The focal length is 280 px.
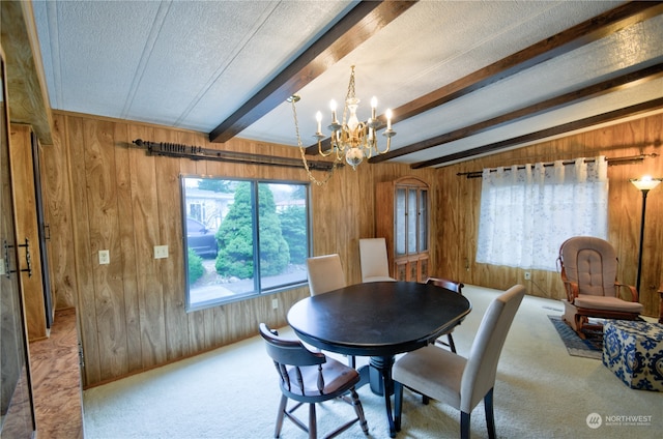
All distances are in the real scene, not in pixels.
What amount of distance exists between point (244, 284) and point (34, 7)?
260 centimetres

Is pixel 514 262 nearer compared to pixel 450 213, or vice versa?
pixel 514 262

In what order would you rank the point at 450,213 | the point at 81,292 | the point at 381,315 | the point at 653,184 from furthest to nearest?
the point at 450,213
the point at 653,184
the point at 81,292
the point at 381,315

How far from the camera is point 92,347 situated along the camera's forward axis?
229 cm

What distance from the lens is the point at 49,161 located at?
2090 mm

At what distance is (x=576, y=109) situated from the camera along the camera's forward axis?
3.04 m

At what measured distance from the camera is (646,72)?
2236 millimetres

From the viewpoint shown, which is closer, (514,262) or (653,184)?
(653,184)

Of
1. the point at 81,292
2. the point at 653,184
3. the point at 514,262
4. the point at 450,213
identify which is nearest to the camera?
the point at 81,292

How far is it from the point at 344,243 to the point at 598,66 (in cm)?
308

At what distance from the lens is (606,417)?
188 centimetres

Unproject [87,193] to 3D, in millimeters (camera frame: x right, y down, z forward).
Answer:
(-1984, -215, 2240)

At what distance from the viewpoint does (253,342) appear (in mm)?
3029

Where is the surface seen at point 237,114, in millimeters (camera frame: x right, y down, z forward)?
(-771, -865, 2266)

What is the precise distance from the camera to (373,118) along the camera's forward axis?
5.54 feet

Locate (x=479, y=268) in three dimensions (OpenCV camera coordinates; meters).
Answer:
(2.74, 0.91, 5.11)

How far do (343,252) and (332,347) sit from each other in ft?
8.11

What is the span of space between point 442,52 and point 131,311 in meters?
3.18

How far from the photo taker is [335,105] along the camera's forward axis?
69.7 inches

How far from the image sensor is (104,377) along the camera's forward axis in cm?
234

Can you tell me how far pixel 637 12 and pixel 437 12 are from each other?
44.6 inches

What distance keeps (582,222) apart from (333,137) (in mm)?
4113

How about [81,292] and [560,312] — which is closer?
[81,292]
